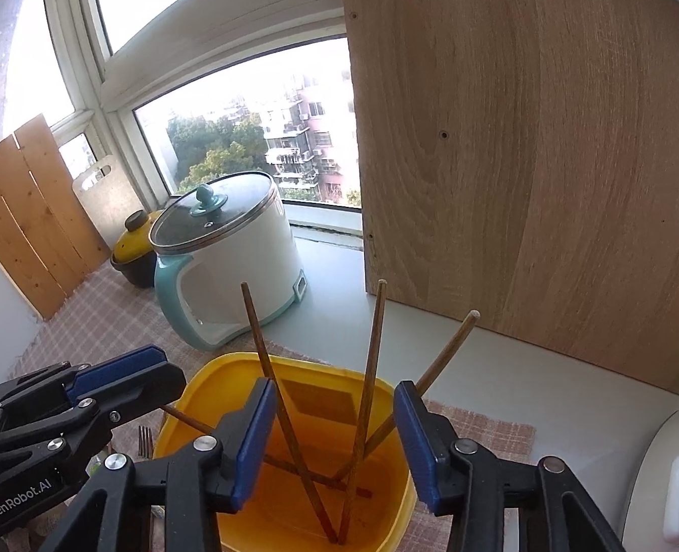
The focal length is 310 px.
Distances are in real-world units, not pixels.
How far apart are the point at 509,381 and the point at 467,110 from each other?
0.266 m

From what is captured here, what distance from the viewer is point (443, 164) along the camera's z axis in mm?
262

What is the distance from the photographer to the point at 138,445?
271 millimetres

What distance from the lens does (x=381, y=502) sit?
209mm

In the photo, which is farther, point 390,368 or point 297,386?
point 390,368

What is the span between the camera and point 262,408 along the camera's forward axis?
0.097 metres

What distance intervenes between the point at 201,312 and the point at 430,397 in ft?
0.854

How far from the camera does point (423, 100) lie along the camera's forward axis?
23.7cm

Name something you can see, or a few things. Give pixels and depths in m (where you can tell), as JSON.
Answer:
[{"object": "wooden board", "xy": [556, 155], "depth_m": 0.198}, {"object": "white appliance", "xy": [677, 488]}, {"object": "fork", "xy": [145, 440], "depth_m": 0.276}, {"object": "yellow plastic container", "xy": [379, 539]}, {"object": "small yellow-lidded pot", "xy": [137, 251], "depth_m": 0.451}]

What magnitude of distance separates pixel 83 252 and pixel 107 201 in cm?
14.3

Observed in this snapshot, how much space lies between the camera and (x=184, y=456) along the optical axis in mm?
66

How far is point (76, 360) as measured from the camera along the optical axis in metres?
0.394

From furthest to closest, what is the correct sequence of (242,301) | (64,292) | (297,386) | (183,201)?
1. (64,292)
2. (183,201)
3. (242,301)
4. (297,386)

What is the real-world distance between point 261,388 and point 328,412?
11.6 centimetres

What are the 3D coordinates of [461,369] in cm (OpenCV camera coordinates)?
(13.0, 9.6, 30.0)

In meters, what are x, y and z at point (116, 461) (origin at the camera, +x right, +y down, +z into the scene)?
(-0.063, 0.051, 0.058)

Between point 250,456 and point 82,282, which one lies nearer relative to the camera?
point 250,456

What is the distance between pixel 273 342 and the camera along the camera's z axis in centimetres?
36.2
